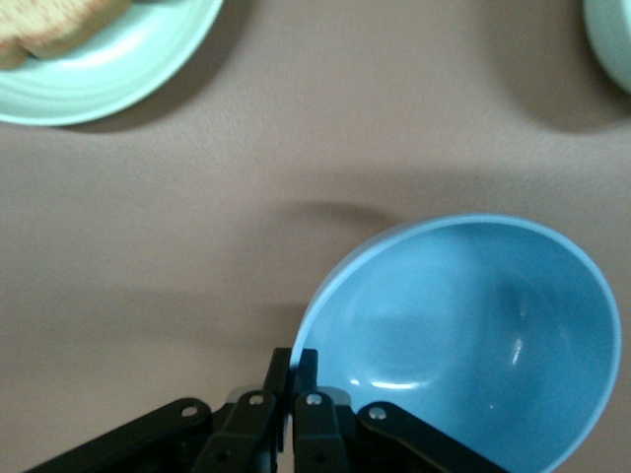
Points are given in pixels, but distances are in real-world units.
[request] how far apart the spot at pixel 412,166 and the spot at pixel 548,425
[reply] That's roughly 13.8 cm.
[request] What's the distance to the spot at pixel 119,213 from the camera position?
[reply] Approximately 21.8 cm.
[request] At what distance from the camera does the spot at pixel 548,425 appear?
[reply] 15.9 cm.
